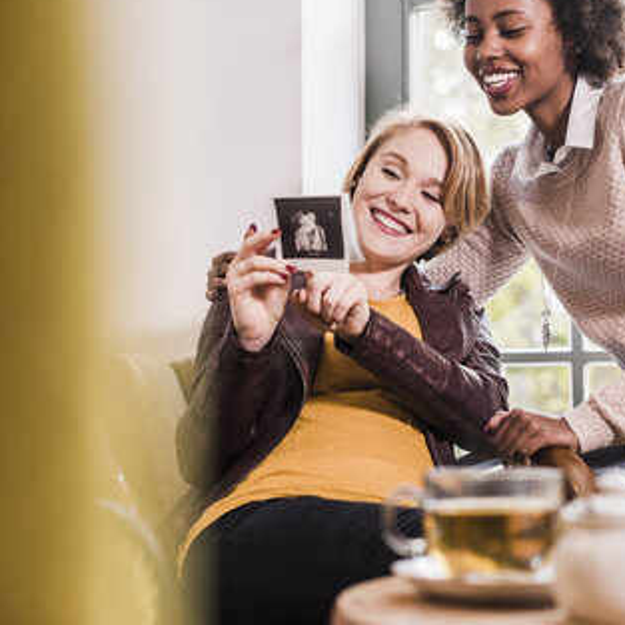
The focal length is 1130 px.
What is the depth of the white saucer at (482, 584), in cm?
83.8
